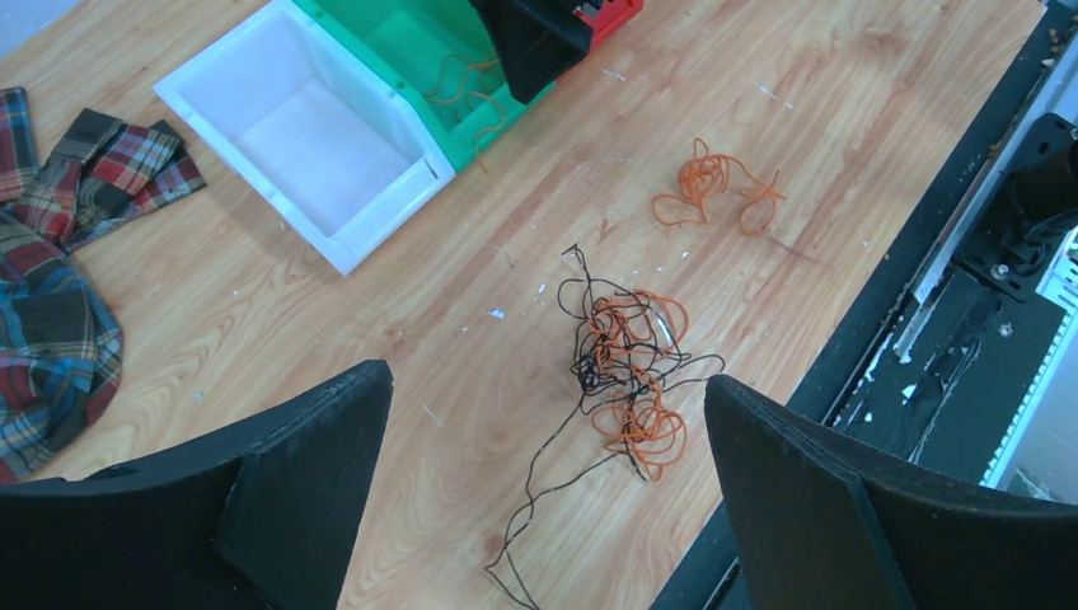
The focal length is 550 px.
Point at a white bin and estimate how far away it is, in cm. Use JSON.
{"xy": [304, 121], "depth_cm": 47.3}
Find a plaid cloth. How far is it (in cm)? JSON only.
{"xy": [117, 172], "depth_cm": 43.5}
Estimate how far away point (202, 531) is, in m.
0.071
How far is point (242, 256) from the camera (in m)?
0.440
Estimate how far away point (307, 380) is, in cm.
41.8
